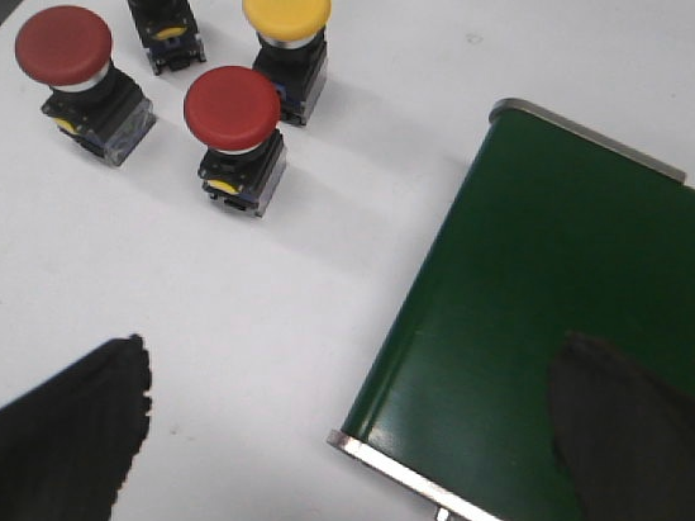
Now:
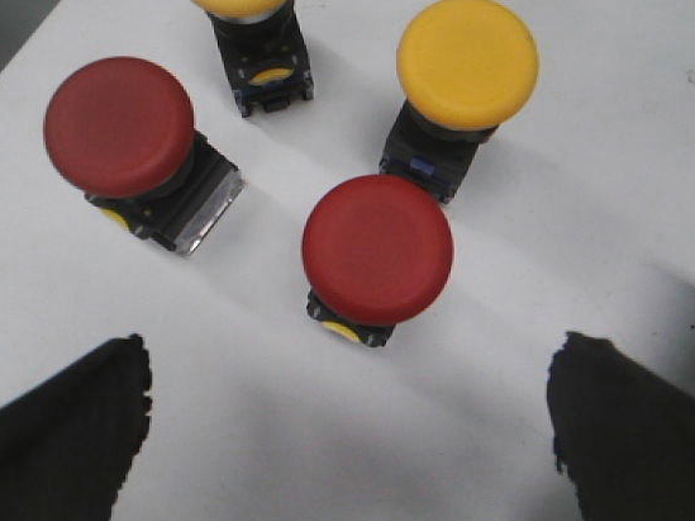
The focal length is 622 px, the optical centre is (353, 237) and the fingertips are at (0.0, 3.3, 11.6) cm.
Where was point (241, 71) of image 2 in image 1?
[148, 29]
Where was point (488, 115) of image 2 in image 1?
[301, 30]
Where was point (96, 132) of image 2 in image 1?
[48, 44]
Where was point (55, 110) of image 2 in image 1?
[22, 33]
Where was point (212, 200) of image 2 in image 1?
[131, 121]
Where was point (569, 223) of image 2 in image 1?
[390, 134]
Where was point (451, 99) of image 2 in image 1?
[276, 22]
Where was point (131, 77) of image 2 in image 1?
[71, 16]
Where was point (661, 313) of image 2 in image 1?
[453, 188]
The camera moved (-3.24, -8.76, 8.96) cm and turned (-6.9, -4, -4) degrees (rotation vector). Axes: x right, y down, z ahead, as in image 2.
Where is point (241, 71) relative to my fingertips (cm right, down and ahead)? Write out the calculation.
Same point in image 1: (148, 29)
Lens distortion: small
Without the rotation = (148, 29) rotated by (6.9, 4, 4) degrees = (204, -66)
Parallax in y = -66 - 71 = -137 px
Pixels from centre = -66 - 237 = -303 px
Depth = (focal length · move down - pixels from centre · move ahead) / parallax = (622 · (-8.76) - (-303) · 8.96) / (-137) = (-5448.72 - (-2714.88)) / (-137) = -2733.84 / (-137) = 20.0 cm
Right of the camera = (x - centre x) · depth / focal length = (241 - 353) · 20.0 / 622 = -3.6 cm
Down from the camera = (y - centre y) · depth / focal length = (71 - 237) · 20.0 / 622 = -5.3 cm
Offset = (right, down, depth) - fingertips = (-3.6, -5.3, 20.0) - (0.0, 3.3, 11.6) = (-3.6, -8.6, 8.4) cm
Between the fingers? no
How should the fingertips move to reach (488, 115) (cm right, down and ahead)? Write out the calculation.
Same point in image 1: (301, 30)
Lens distortion: small
Without the rotation = (301, 30) rotated by (6.9, 4, 4) degrees = (361, -58)
Parallax in y = -58 - 115 = -173 px
Pixels from centre = -58 - 237 = -295 px
Depth = (focal length · move down - pixels from centre · move ahead) / parallax = (622 · (-8.76) - (-295) · 8.96) / (-173) = (-5448.72 - (-2643.2)) / (-173) = -2805.52 / (-173) = 16.2 cm
Right of the camera = (x - centre x) · depth / focal length = (488 - 353) · 16.2 / 622 = 3.5 cm
Down from the camera = (y - centre y) · depth / focal length = (115 - 237) · 16.2 / 622 = -3.2 cm
Offset = (right, down, depth) - fingertips = (3.5, -3.2, 16.2) - (0.0, 3.3, 11.6) = (3.5, -6.5, 4.6) cm
Between the fingers? no
